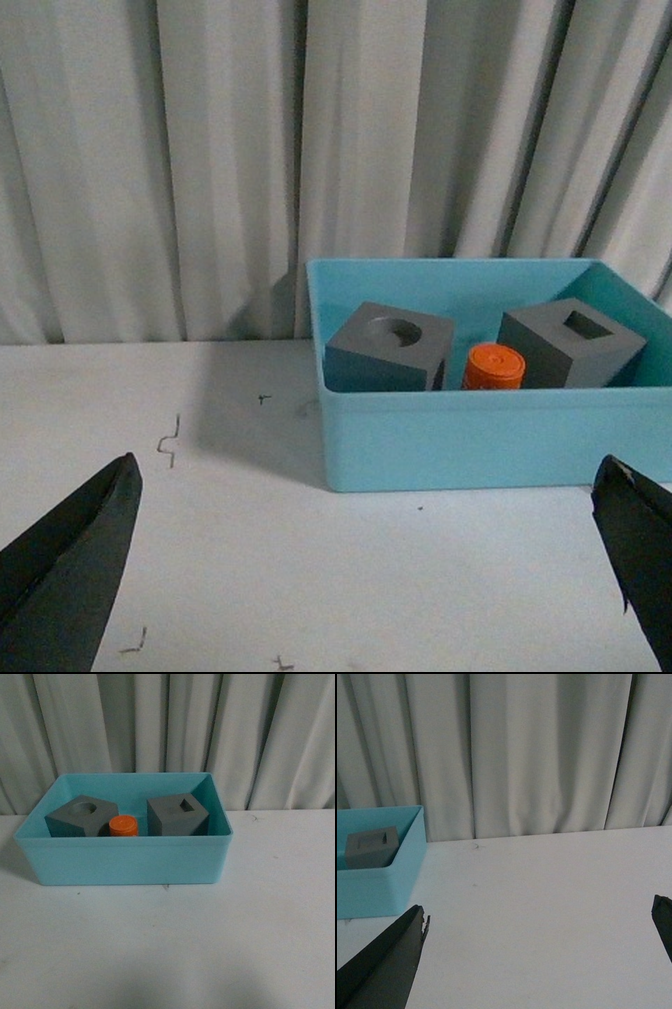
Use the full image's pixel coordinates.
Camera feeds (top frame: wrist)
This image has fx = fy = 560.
Prompt: If the gripper moves 70cm in the direction it points, is it still short of the orange cylinder at <493, 366>, or not?
[1] No [2] Yes
Response: 1

Prompt: My fingers vs the orange cylinder at <493, 366>: how far apart, left to right?
[1] right: 14cm [2] left: 14cm
Response: 1

